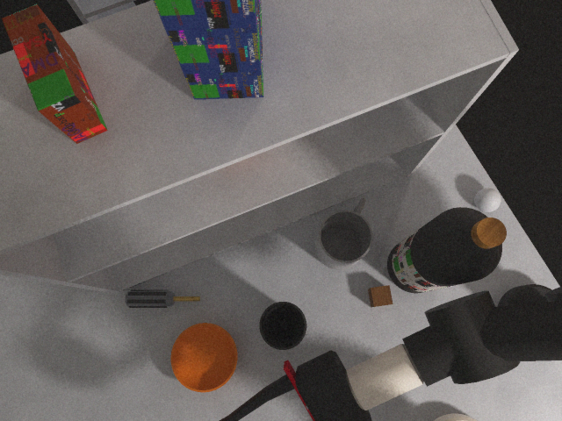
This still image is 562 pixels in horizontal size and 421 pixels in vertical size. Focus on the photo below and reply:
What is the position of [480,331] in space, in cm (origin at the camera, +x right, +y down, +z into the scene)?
(21.3, 13.0, 52.6)

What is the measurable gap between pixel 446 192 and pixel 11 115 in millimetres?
650

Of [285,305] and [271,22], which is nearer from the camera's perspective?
[271,22]

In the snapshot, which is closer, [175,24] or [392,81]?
[175,24]

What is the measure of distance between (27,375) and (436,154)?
755mm

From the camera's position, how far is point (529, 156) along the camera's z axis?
1.67 m

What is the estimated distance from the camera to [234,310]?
0.79 meters

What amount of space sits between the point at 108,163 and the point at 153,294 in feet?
1.26

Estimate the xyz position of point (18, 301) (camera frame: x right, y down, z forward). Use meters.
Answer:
(-0.424, 0.147, 0.797)

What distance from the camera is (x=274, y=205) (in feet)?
2.68

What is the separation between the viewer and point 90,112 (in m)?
0.40

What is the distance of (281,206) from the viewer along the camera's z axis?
2.681ft

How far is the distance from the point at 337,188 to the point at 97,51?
46.5cm

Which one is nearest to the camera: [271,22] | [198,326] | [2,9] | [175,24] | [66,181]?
[175,24]

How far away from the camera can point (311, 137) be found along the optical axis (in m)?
0.64

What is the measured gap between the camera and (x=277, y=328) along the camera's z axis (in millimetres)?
778

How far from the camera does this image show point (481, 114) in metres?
1.70
